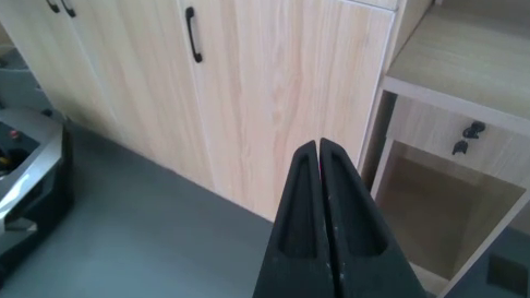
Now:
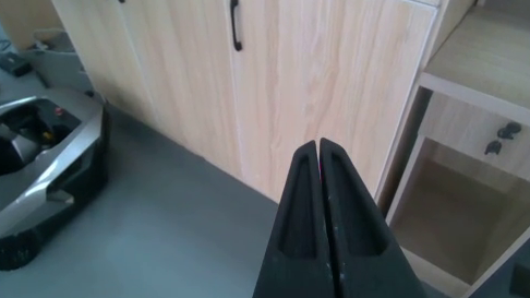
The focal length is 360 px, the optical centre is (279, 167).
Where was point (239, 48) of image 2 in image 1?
[199, 59]
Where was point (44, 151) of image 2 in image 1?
[0, 177]
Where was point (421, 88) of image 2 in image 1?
[385, 92]
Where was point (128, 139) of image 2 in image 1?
[93, 157]
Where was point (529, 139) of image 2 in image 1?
[494, 137]
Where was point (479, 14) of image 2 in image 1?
[437, 13]
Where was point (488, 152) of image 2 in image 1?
[455, 152]
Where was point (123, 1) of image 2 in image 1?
[74, 15]
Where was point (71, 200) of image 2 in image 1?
[34, 227]
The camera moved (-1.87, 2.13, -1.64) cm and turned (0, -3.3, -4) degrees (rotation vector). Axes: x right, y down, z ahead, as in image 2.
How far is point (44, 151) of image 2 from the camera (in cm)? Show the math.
Same point in image 1: (0, 177)
Lens distortion: small
Corrected for the turn = (0, 177) rotated by (0, 3.3, 4) degrees = (32, 159)
Disparity in x = 32 - 44 = -12 px
Pixels from centre = 32 - 279 = -247 px
Depth = (focal length * move right - pixels from centre * move ahead) / disparity = (360 * (-1.87) - (-247) * (-1.64)) / (-12) = (-673.2 - 405.08) / (-12) = -1078.28 / (-12) = 89.9 cm
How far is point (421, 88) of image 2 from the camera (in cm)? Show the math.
Same point in image 1: (385, 92)
Lens distortion: small
Corrected for the turn = (385, 92) rotated by (0, 3.3, 4) degrees = (413, 99)
Disparity in y = 99 - 88 = 11 px
Pixels from centre = 99 - 167 = -68 px
Depth = (focal length * move down - pixels from centre * move ahead) / disparity = (360 * 2.13 - (-68) * (-1.64)) / 11 = (766.8 - 111.52) / 11 = 655.28 / 11 = 59.6 cm
